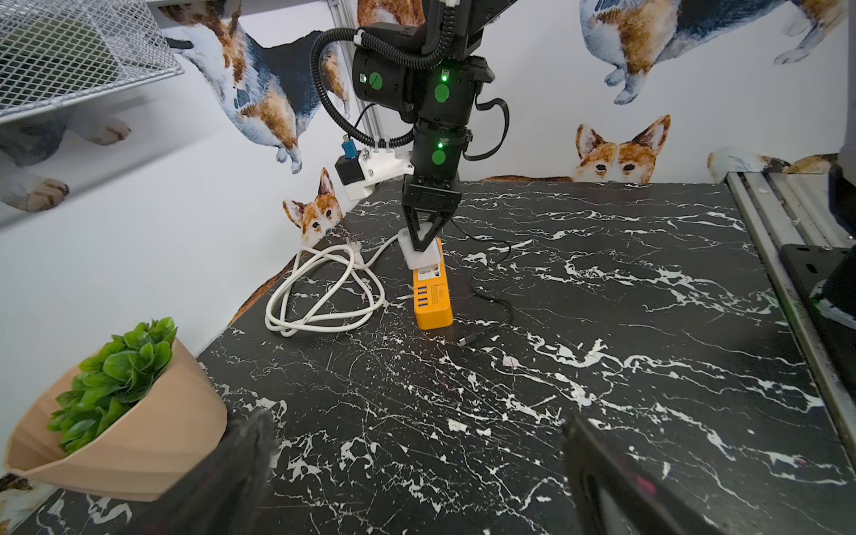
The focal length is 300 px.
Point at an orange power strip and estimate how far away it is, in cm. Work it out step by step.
Pixel: (432, 305)
Opposite edges: (413, 287), (446, 281)
Size in the image = √((446 - 413)² + (287 - 281)²) = 34 px
Actual size ≈ 4.6 cm
Depth = focal length × actual size / size in the image = 300 × 4.6 / 34 = 40.6 cm
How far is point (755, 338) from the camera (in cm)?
31.0
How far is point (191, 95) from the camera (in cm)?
46.2
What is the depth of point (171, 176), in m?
0.448
